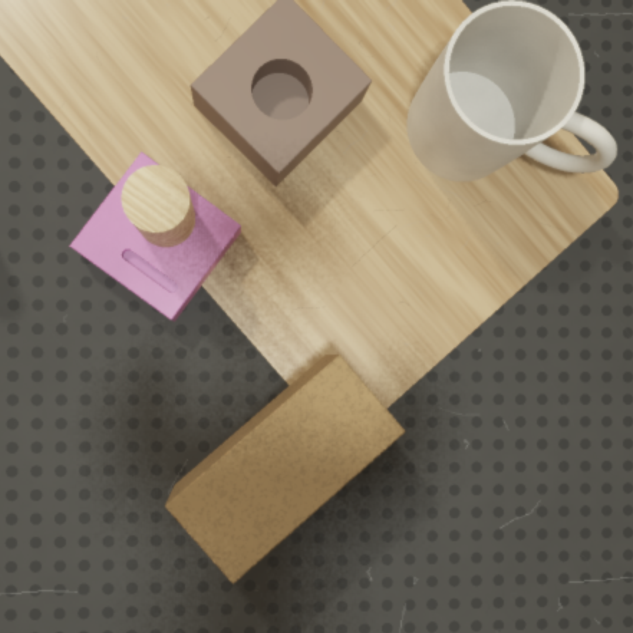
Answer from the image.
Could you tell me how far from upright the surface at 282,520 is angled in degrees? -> About 90 degrees
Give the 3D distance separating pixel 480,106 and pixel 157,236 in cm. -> About 21.6 cm
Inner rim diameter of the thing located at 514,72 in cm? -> About 6.7 cm
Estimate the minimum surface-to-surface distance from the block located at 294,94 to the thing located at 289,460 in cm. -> About 10.4 cm
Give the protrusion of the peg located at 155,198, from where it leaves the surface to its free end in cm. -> About 5.1 cm
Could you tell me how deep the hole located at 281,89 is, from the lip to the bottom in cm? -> About 2.1 cm
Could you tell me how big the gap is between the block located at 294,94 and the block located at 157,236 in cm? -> About 3.4 cm
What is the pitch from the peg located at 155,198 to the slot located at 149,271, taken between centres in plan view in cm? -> About 3.1 cm
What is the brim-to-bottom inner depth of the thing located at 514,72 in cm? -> About 8.2 cm
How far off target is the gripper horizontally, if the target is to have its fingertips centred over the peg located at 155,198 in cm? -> About 14.0 cm
